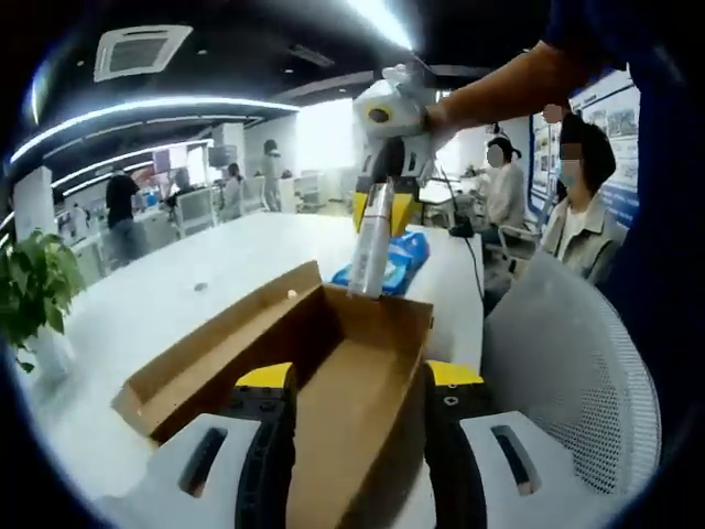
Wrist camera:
Tell me the distance from the camera to the surface at [316, 114]. In metres, please. Leave out the unit. 4.760
Quick one: depth of the surface at [375, 425], in metres? Leave out the unit. 0.203
How far from the surface at [238, 285] is the surface at [316, 193], in metres? Leave out the unit. 4.681
Given the surface at [445, 422] and the surface at [316, 193], return the one closer to the camera. surface at [445, 422]
What's the distance from my viewpoint to the surface at [238, 285], in metres? Leave out the unit. 0.484
Which of these is closer to the viewer: the surface at [310, 126] or the surface at [529, 396]? surface at [529, 396]
I'm wondering how far the surface at [445, 422] is from the surface at [529, 396]. In metres, please. Leave out the unit. 0.210
